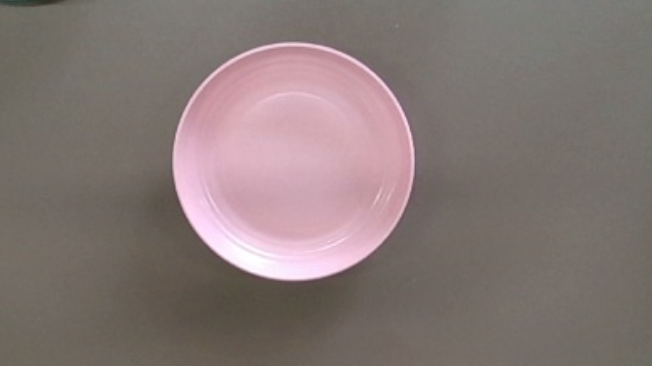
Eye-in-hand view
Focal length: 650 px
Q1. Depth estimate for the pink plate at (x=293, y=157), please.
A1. ~555 mm.

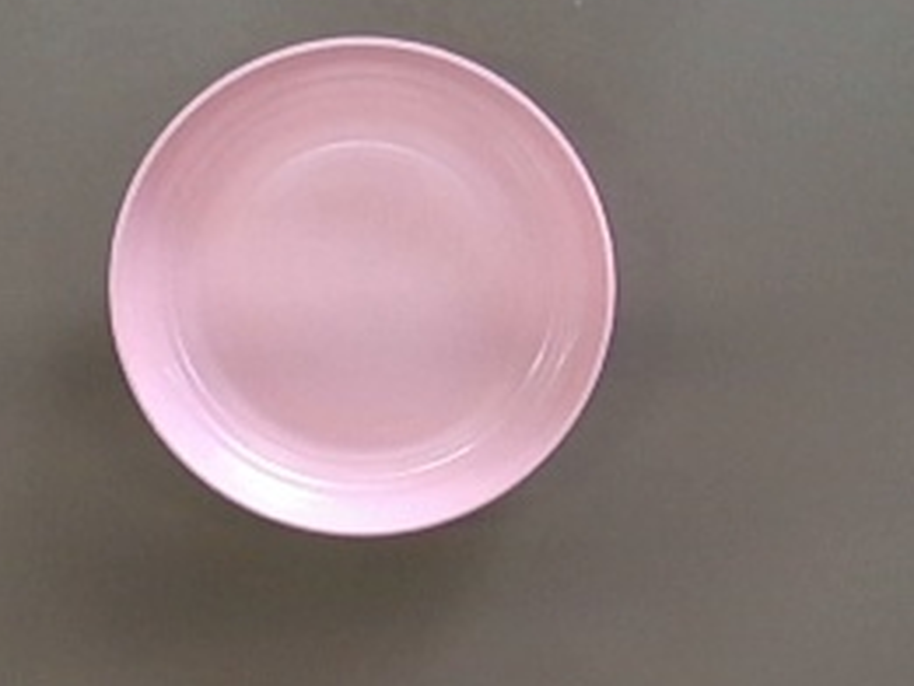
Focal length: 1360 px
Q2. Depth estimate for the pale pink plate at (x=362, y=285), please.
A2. ~556 mm.

